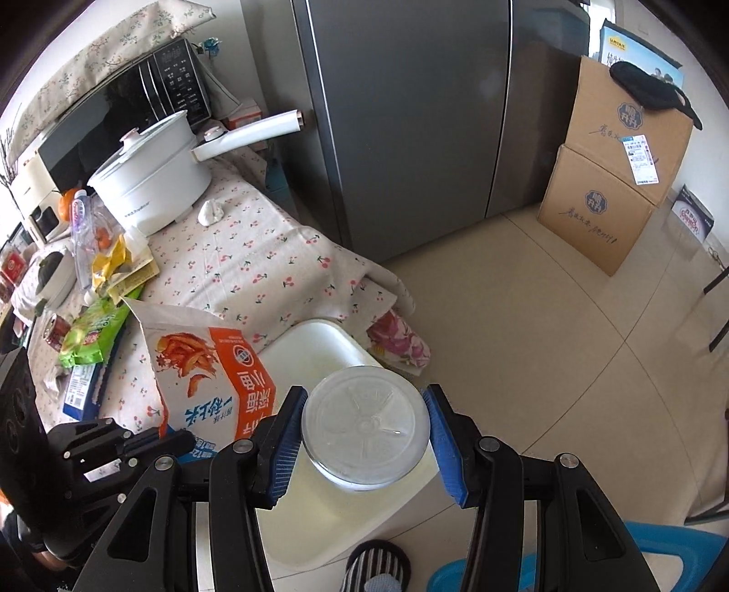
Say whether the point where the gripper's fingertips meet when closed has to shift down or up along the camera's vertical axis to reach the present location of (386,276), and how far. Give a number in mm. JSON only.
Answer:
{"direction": "up", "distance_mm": 97}

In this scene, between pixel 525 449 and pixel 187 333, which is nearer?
pixel 187 333

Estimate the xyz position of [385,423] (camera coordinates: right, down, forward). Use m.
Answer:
(0.007, 0.039, 0.102)

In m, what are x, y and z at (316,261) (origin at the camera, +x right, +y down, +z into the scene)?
(-0.054, -0.064, 0.300)

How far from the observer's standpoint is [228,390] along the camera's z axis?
0.597 feet

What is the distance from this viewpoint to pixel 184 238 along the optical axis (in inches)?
14.86

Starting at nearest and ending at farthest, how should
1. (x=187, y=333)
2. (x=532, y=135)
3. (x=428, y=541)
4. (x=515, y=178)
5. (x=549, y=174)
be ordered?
1. (x=187, y=333)
2. (x=428, y=541)
3. (x=532, y=135)
4. (x=515, y=178)
5. (x=549, y=174)

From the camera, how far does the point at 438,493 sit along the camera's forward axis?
0.423 meters

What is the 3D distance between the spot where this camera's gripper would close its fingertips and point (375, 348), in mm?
300

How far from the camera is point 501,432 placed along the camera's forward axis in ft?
1.544

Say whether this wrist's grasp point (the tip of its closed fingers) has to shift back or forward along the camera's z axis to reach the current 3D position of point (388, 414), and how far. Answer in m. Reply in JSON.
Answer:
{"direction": "back", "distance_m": 0.025}

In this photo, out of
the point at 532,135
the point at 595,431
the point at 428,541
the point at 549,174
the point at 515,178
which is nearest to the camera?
the point at 428,541

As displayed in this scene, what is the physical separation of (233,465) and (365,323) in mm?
298

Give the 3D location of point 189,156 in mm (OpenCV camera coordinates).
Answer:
(-312, -289, 358)

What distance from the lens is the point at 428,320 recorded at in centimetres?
61.0

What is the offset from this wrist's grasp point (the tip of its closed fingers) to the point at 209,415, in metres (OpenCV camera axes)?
(-0.110, 0.029, 0.036)

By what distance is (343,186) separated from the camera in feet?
1.467

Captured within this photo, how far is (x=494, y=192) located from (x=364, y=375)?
736 millimetres

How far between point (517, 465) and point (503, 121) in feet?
2.278

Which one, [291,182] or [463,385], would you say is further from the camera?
[291,182]

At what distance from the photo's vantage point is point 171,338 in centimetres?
16.2

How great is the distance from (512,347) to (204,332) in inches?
22.88

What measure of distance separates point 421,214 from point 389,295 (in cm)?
30.2

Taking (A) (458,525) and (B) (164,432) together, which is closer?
(B) (164,432)

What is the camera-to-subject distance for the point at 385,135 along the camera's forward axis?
400 millimetres

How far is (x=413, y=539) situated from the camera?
14.95 inches

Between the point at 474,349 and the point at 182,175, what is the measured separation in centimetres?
66.6
